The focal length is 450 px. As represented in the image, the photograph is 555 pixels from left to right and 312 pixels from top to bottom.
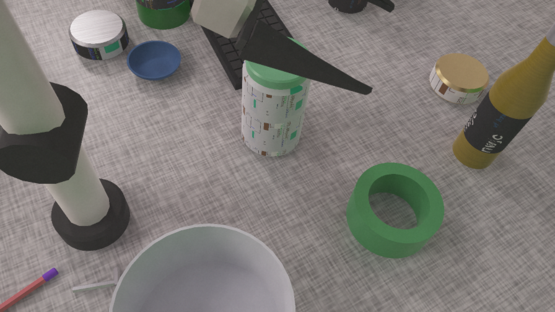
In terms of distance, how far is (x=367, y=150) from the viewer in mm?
646

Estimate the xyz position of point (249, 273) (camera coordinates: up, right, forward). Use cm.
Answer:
(-13.9, -3.3, 52.8)

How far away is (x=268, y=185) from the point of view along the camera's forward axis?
601 millimetres

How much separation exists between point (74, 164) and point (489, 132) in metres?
0.490

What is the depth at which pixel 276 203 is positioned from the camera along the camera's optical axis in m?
0.587

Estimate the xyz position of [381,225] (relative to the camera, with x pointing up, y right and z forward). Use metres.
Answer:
(-0.082, 0.122, 0.528)

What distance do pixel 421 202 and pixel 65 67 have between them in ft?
1.826

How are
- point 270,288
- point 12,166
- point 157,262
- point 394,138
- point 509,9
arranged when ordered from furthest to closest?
point 509,9 → point 394,138 → point 270,288 → point 157,262 → point 12,166

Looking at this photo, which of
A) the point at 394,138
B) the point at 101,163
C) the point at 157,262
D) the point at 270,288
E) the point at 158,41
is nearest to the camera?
the point at 157,262

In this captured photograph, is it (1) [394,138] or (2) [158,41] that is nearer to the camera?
(1) [394,138]

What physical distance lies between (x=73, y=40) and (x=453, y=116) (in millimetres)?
590

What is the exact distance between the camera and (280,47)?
0.298m

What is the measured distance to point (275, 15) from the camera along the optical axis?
772 mm

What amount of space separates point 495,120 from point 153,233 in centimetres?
44.7

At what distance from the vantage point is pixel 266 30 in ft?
0.964

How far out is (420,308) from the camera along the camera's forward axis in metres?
0.525

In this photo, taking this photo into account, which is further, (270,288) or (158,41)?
(158,41)

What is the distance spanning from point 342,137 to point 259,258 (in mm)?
249

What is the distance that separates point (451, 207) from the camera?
1.981 feet

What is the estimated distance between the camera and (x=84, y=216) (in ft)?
1.624

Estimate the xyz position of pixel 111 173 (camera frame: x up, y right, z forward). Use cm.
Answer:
(-2.3, -21.8, 59.3)

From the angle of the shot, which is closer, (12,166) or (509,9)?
(12,166)

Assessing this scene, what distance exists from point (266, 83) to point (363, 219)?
195mm
